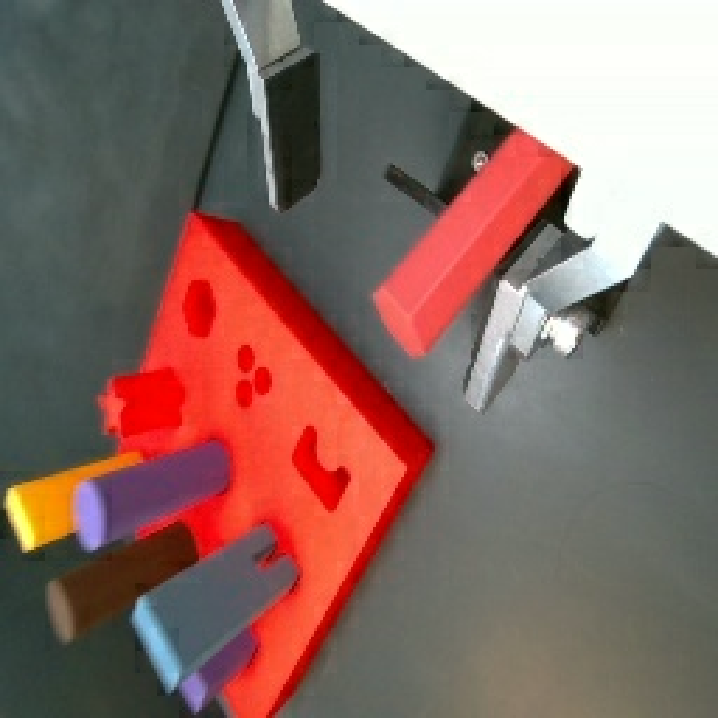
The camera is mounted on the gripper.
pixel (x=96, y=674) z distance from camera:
0.42 m
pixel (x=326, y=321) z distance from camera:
0.35 m
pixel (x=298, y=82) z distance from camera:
0.12 m
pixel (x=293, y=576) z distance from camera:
0.31 m
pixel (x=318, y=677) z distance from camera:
0.37 m
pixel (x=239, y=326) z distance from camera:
0.33 m
